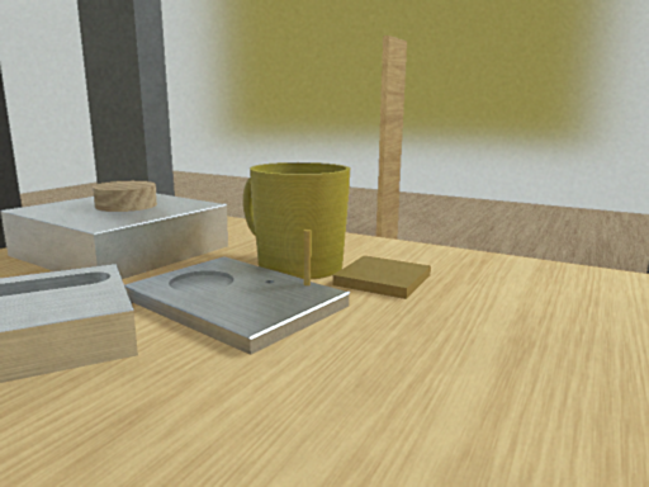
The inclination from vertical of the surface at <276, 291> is 90°.
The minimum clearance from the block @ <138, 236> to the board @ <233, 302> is 3.7 cm.
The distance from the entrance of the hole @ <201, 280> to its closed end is 0.4 cm.
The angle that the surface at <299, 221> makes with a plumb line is 4°.
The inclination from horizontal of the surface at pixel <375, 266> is 0°.
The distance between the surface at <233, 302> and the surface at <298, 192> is 10.0 cm.
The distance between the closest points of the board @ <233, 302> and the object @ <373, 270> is 2.6 cm.
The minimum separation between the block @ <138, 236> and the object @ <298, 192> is 2.7 cm.
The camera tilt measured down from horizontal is 15°.
